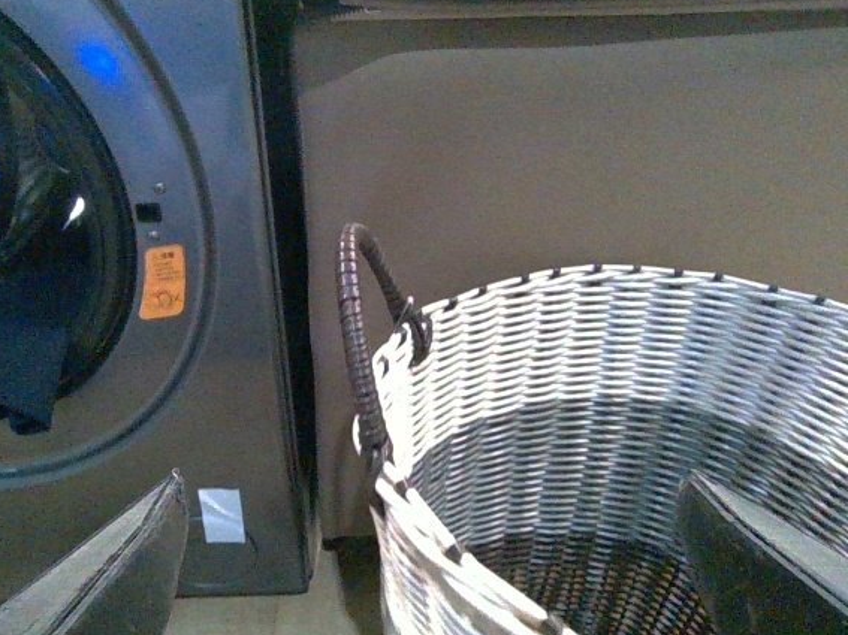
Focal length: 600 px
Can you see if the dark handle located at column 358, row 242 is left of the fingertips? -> Yes
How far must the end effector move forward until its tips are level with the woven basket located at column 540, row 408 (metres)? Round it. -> 0.32 m
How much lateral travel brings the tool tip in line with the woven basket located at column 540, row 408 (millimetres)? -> Right 129 mm
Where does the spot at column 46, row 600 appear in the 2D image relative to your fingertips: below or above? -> Below
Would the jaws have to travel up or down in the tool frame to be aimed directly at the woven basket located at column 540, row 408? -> Down
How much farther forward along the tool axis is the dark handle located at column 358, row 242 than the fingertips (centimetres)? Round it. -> 20 cm
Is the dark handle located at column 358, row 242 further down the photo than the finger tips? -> No
